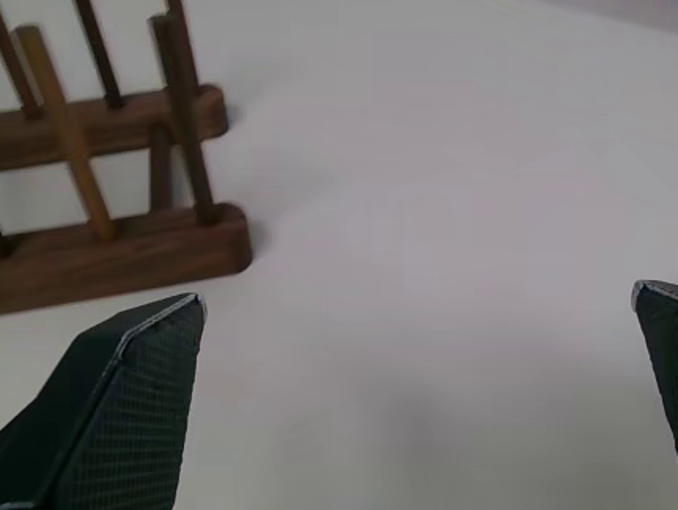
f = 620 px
Q: Let me know the depth of the point at x=169, y=21. Tell me briefly.
A: About 185mm.
Q: Any idea how far the point at x=150, y=410 is from the point at x=0, y=317? Answer in a sentence.
A: It's about 186mm.
Q: How far is the point at x=0, y=317 from me, looking through this camera? Answer in a sentence.
A: The depth is 234mm.
